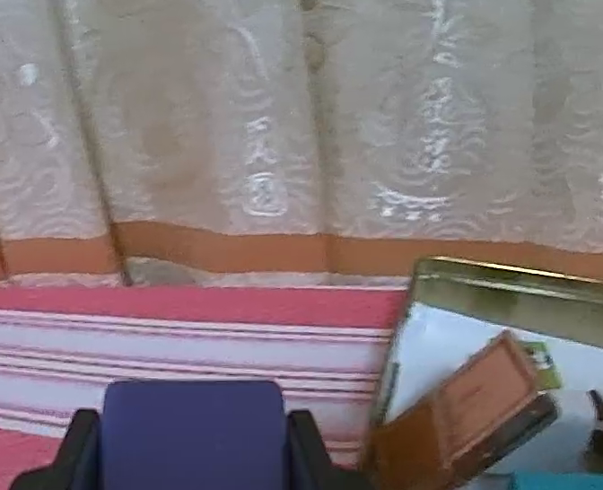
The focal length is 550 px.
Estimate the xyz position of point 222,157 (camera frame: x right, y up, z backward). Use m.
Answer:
(-0.051, 0.058, -0.359)

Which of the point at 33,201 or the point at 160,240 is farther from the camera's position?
the point at 160,240

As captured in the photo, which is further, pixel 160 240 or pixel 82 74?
pixel 160 240

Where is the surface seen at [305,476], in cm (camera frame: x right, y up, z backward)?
(0.2, -4.1, -9.3)

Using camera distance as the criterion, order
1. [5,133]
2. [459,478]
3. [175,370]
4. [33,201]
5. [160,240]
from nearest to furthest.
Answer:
[459,478] → [175,370] → [5,133] → [33,201] → [160,240]

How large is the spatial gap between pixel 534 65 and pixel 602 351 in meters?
0.190

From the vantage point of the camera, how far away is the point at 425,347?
305 mm

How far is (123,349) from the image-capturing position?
0.311m

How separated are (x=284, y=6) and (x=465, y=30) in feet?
0.387

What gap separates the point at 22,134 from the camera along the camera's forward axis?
0.327 metres

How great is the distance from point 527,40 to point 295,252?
0.223 metres

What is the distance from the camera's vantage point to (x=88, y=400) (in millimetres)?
263

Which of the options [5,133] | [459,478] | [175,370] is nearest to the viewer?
[459,478]

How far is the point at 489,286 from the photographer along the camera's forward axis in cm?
31.8

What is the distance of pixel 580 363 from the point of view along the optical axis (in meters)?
0.294

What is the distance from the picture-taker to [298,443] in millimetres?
101

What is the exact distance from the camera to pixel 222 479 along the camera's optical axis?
0.318 feet

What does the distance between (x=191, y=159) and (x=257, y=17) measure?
0.355ft

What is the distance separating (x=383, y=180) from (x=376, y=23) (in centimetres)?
10.8

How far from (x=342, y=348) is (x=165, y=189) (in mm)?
169

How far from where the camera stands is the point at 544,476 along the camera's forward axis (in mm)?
174

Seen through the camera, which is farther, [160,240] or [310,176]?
[160,240]

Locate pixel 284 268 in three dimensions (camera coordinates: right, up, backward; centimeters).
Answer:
(-1.2, -1.7, -39.4)
